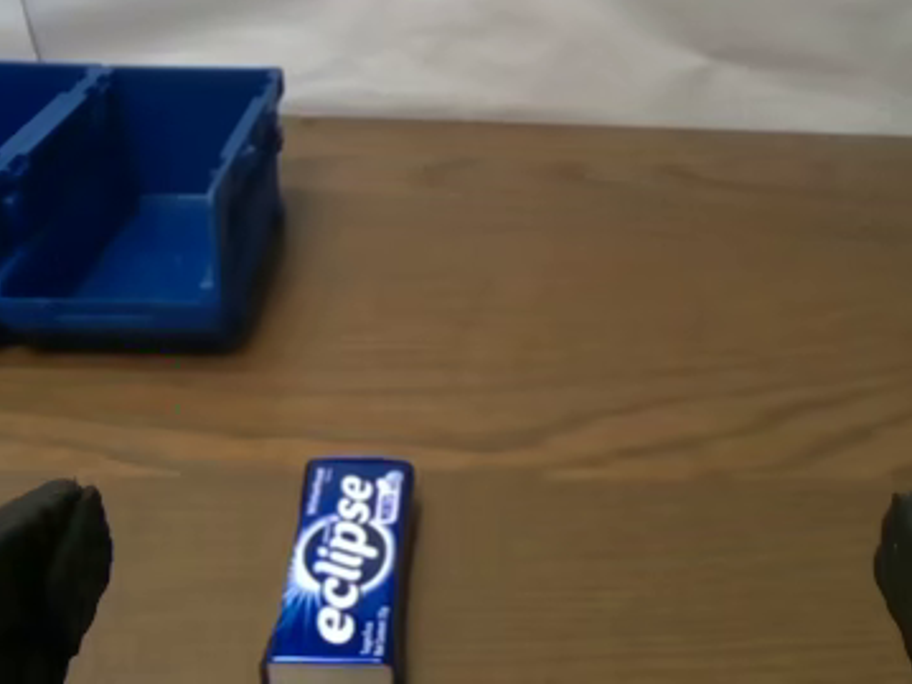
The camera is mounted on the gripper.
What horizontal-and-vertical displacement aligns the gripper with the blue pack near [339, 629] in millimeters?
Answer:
left 48 millimetres; down 138 millimetres
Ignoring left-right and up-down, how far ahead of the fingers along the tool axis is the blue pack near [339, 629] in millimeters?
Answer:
approx. 81 millimetres
